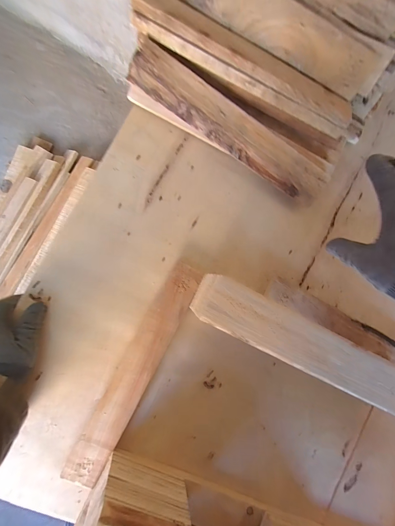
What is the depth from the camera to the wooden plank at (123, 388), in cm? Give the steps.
Edges: (191, 268), (74, 482)
True size parallel to the image plane ≈ 37.2 cm
Size in pixels = sqrt((191 - 74)^2 + (482 - 268)^2) = 244 px
Focal length ≈ 250 px
Distance from the camera = focal length * true size / size in pixels = 250 * 37.2 / 244 = 38.1 cm
